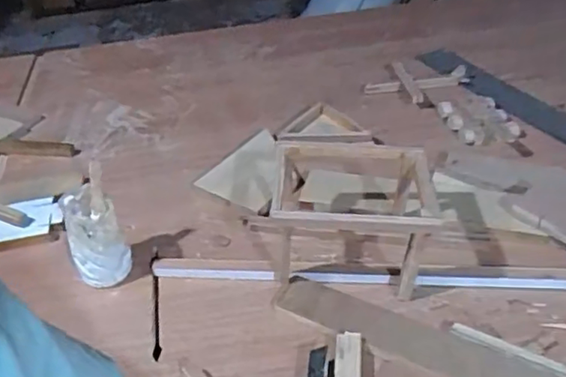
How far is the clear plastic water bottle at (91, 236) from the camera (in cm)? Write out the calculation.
Edge pixels: (75, 189), (114, 286)
True size ≈ 12.5 cm
Size in the image = √((114 − 75)² + (286 − 189)²) = 105 px
Focal length ≈ 580 px
Distance from the camera = focal length × true size ÷ size in the image = 580 × 12.5 ÷ 105 = 69.0 cm
